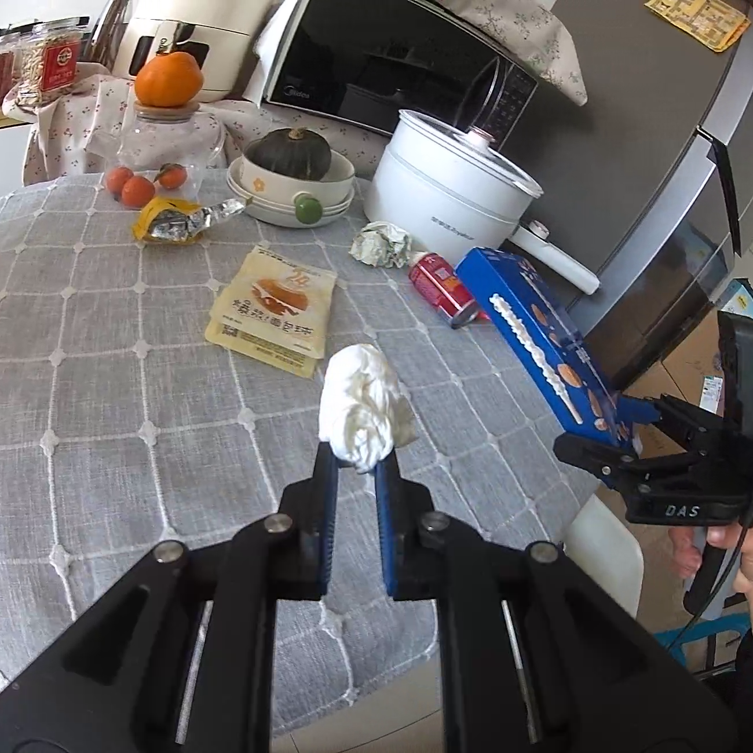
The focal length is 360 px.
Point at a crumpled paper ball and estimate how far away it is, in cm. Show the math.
Pixel: (379, 245)
Edge pixels: (352, 242), (410, 246)
Apparent span = √((410 − 352)² + (246 − 242)²) = 58 px
Physical span ≈ 7.1 cm
Distance from the camera = focal length × physical span / apparent span = 360 × 7.1 / 58 = 44.1 cm
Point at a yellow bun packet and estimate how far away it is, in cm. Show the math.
Pixel: (272, 313)
Edge pixels: (222, 291), (327, 328)
Apparent span = √((327 − 222)² + (328 − 291)²) = 111 px
Physical span ≈ 9.4 cm
Distance from the camera = focal length × physical span / apparent span = 360 × 9.4 / 111 = 30.5 cm
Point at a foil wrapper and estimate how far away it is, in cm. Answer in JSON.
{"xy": [179, 223], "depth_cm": 30.1}
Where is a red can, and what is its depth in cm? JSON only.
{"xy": [440, 284], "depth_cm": 39.0}
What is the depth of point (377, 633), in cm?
17.0
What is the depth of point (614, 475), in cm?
14.4
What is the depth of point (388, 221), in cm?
45.5
